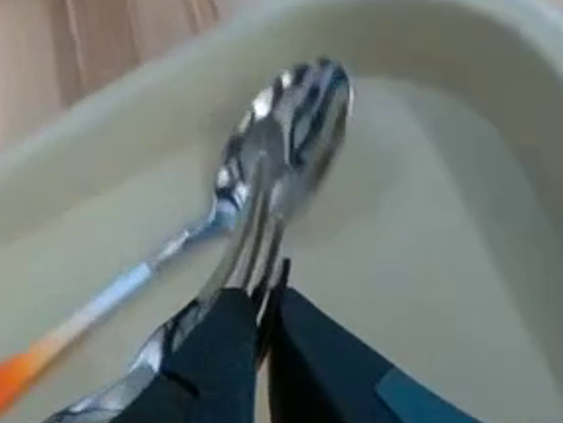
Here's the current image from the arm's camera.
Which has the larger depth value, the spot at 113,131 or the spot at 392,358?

the spot at 113,131

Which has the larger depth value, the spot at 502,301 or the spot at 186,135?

the spot at 186,135

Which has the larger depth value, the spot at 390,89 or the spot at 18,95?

the spot at 18,95

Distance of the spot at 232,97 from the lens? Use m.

0.20 meters

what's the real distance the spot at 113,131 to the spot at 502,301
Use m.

0.13 meters

